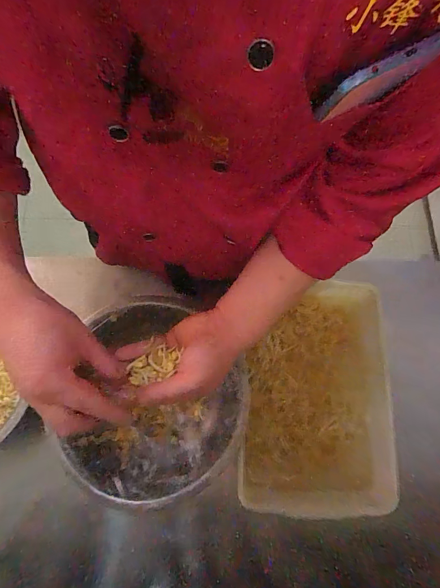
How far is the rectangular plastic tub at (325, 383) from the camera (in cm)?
50.3
